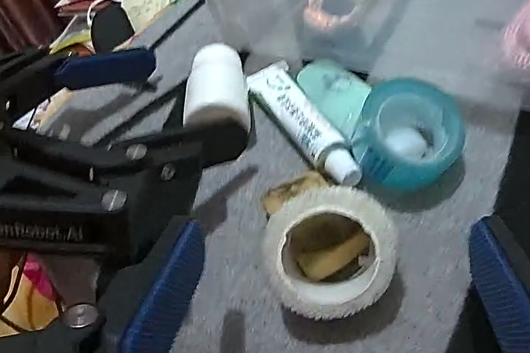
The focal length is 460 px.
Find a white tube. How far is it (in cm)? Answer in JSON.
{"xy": [274, 88], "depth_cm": 20.8}
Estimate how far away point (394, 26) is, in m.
0.185
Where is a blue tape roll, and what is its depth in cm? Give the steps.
Pixel: (409, 137)
Edges: (394, 189), (426, 83)
Apparent span = sqrt((426 - 394)^2 + (189 - 83)^2) = 111 px
Real span: about 4.0 cm
Depth = focal length * real span / apparent span = 460 * 4.0 / 111 = 16.6 cm
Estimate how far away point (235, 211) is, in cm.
17.4
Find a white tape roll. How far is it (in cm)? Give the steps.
Pixel: (319, 301)
Edges: (262, 253), (396, 253)
Apparent span = 396 - 262 = 134 px
Real span: about 3.6 cm
Depth = focal length * real span / apparent span = 460 * 3.6 / 134 = 12.4 cm
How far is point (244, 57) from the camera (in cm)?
24.9
